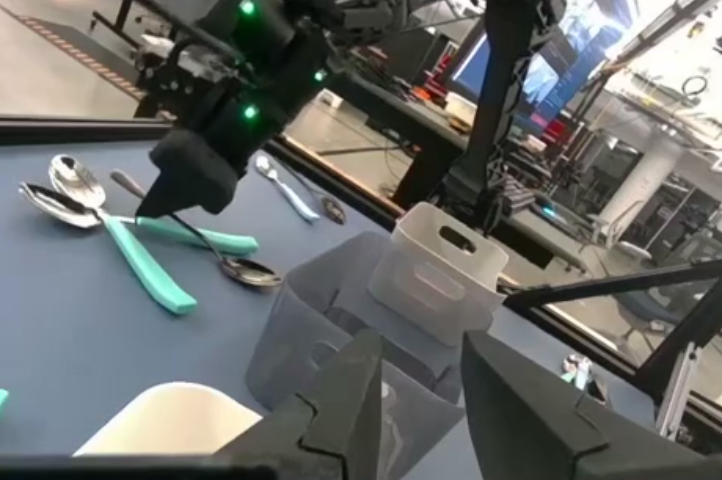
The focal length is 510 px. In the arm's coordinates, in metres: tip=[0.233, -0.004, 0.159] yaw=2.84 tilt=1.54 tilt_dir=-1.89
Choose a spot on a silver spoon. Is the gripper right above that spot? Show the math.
Silver spoon: at (242, 270)
Going straight down, the gripper lands: below the picture
Gap right in the picture ≈ -0.053 m
Gap up in the picture ≈ 0.316 m
Picture right, in the arm's axes = (cos(yaw), sin(yaw)) = (cos(2.84), sin(2.84)) = (-0.955, 0.297)
Picture up, in the arm's axes = (-sin(yaw), cos(yaw)) = (-0.297, -0.955)
Move = gap right × picture right + gap up × picture up = -0.053 × (-0.955, 0.297) + 0.316 × (-0.297, -0.955) = (-0.043, -0.318) m
Goal = tip + move = (0.233, -0.004) + (-0.043, -0.318) = (0.190, -0.322) m
Length of the move = √((-0.043)² + (-0.318)²) = 0.321 m
Lined up (within 0.02 m)? 0.321 ≥ 0.02, so no
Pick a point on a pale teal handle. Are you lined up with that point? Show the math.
Pale teal handle: at (165, 290)
Going straight down, the gripper lands: below the picture
Gap right in the picture ≈ -0.091 m
Gap up in the picture ≈ 0.227 m
Picture right, in the arm's axes = (cos(yaw), sin(yaw)) = (cos(2.84), sin(2.84)) = (-0.955, 0.297)
Picture up, in the arm's axes = (-sin(yaw), cos(yaw)) = (-0.297, -0.955)
Move = gap right × picture right + gap up × picture up = -0.091 × (-0.955, 0.297) + 0.227 × (-0.297, -0.955) = (0.019, -0.244) m
Goal = tip + move = (0.233, -0.004) + (0.019, -0.244) = (0.252, -0.248) m
Length of the move = √(0.019² + (-0.244)²) = 0.245 m
Lined up (within 0.02 m)? 0.245 ≥ 0.02, so no
